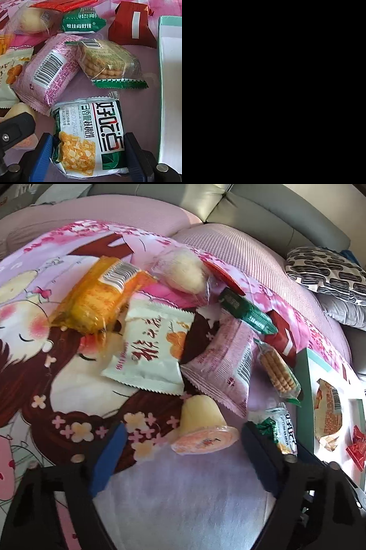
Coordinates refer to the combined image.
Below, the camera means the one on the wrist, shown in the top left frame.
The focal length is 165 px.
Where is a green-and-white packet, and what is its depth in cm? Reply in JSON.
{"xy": [90, 140], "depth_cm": 11.2}
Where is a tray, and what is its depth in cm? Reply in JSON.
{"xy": [169, 75], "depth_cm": 15.4}
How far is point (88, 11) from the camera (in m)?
0.20
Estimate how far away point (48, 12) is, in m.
0.22
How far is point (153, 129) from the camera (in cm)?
13.3
